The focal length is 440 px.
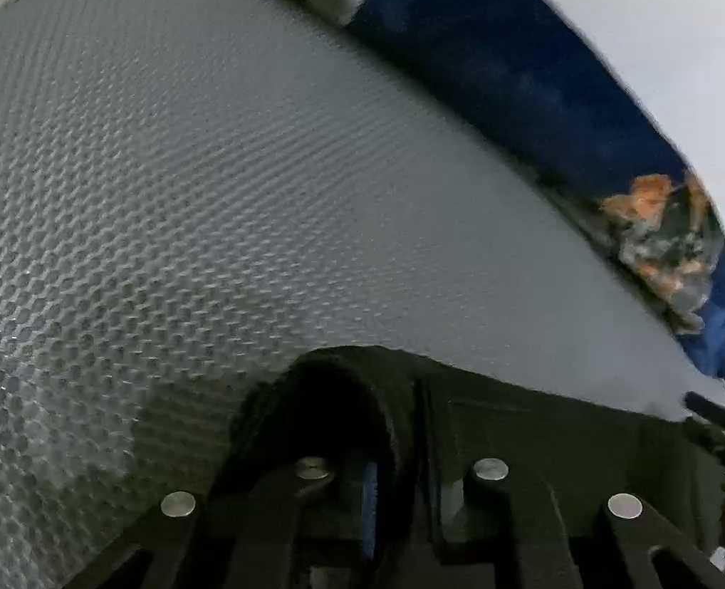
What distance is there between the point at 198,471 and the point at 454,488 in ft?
0.28

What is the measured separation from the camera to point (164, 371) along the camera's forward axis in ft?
0.43

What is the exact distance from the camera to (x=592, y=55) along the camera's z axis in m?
0.25

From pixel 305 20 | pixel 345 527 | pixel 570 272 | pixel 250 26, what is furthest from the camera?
pixel 570 272

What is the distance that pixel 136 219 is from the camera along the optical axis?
0.465ft

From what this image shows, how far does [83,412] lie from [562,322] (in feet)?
0.94

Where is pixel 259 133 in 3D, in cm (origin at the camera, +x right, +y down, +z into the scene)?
(-4.8, -7.3, 18.8)

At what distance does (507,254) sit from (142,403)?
0.23m

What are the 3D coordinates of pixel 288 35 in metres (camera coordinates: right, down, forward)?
(-0.047, -0.153, 0.226)

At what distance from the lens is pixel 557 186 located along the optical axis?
13.01 inches

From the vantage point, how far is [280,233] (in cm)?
17.7

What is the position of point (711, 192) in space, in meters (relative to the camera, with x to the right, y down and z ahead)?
(0.420, -0.117, 0.395)

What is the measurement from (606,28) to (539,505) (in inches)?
15.59

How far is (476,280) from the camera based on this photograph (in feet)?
0.80

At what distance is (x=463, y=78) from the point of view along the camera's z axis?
258 mm

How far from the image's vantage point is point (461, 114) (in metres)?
0.30

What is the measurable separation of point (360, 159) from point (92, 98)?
0.452 feet

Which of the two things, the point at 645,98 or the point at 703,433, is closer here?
the point at 703,433

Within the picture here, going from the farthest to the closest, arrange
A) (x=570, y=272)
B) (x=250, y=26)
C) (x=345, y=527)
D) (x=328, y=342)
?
(x=570, y=272), (x=250, y=26), (x=328, y=342), (x=345, y=527)

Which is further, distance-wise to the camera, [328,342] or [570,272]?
[570,272]

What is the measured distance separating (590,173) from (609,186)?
0.02 metres

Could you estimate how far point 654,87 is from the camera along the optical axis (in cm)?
32.1

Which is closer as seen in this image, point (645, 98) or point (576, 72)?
point (576, 72)
